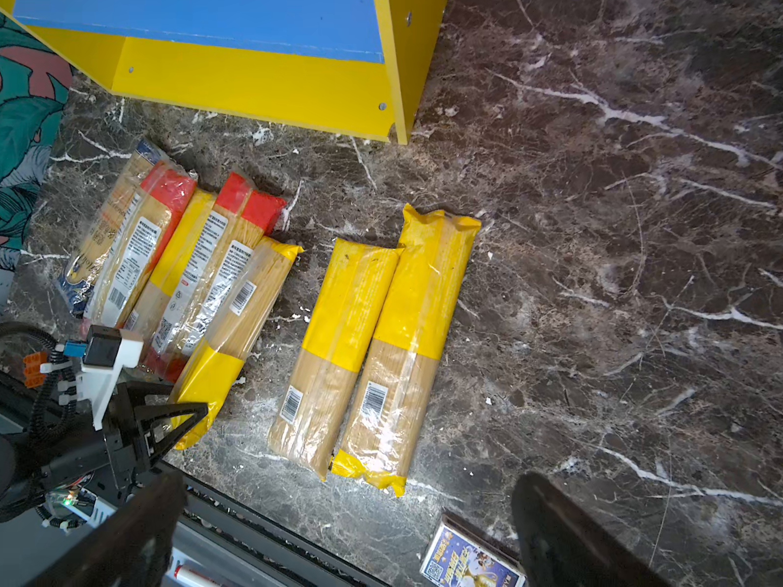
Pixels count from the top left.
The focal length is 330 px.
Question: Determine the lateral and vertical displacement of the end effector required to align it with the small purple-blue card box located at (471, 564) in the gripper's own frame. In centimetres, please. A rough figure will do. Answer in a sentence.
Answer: The in-plane displacement from the gripper axis to the small purple-blue card box located at (471, 564) amounts to 13 cm to the right and 31 cm down.

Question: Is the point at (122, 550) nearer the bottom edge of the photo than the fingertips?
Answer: Yes.

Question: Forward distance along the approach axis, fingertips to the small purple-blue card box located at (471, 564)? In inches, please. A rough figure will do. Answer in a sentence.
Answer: The fingertips would draw even with the small purple-blue card box located at (471, 564) after a forward move of 5 in.

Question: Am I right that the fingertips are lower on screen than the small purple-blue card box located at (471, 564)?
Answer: No.

